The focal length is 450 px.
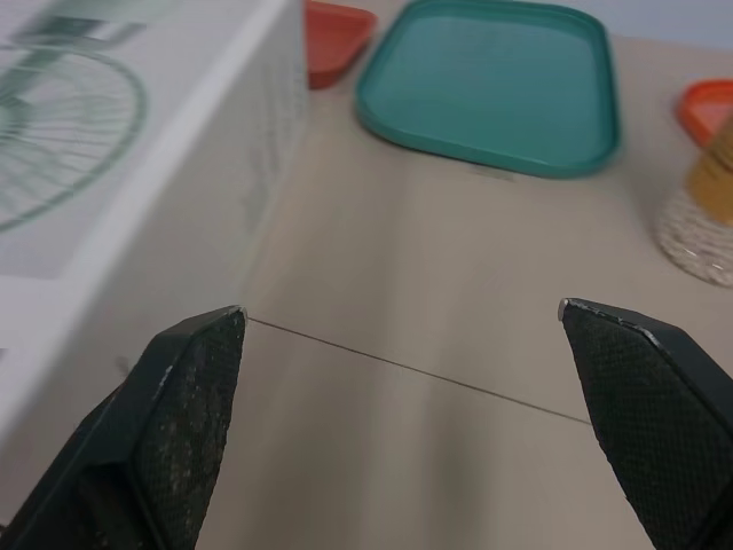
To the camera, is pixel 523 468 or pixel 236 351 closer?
pixel 236 351

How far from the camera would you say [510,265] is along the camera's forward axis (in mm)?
221

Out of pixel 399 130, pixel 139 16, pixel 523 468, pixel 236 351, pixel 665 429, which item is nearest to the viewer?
pixel 665 429

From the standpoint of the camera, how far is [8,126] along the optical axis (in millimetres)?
134

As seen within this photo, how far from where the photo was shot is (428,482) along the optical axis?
0.154 m

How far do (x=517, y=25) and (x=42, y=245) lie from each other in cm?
42.9

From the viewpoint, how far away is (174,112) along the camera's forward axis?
0.142 meters

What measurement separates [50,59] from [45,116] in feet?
0.128

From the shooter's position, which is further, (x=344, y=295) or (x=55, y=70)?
(x=344, y=295)

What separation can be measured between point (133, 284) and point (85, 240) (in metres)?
0.016

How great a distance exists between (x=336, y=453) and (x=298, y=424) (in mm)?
18

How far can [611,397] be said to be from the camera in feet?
0.268

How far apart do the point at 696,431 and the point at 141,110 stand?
16.2 centimetres

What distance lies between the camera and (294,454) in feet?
0.521

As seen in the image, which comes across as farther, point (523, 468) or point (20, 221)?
point (523, 468)

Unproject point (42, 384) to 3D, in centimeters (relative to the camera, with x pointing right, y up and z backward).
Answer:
(-6.5, -2.1, -8.9)

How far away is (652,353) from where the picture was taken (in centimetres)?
7.0

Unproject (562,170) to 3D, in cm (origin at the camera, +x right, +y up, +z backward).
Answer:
(11.5, 6.3, -26.4)

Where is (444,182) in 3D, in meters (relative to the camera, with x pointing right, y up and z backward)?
(0.044, 0.055, -0.260)

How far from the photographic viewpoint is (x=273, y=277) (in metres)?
0.210

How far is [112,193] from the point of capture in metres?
0.122

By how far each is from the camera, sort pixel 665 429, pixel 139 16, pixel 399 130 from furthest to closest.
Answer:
1. pixel 399 130
2. pixel 139 16
3. pixel 665 429

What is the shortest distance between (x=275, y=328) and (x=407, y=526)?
93 millimetres
